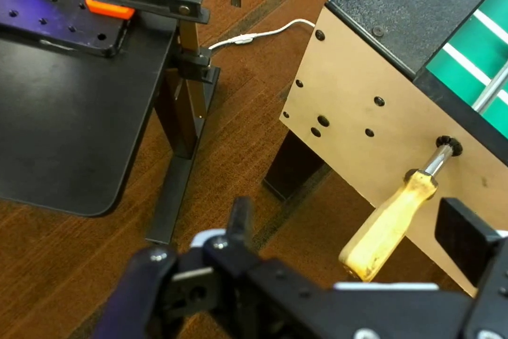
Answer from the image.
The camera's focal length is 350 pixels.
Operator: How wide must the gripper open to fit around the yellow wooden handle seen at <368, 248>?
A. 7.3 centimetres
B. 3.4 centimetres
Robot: B
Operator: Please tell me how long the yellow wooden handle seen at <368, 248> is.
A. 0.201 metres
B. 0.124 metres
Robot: B
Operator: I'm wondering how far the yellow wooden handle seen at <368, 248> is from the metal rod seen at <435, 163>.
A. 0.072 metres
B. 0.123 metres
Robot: B
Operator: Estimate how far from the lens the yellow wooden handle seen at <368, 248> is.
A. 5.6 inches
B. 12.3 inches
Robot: B
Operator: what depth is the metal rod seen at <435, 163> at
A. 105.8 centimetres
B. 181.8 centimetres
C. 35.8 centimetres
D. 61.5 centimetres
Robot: C
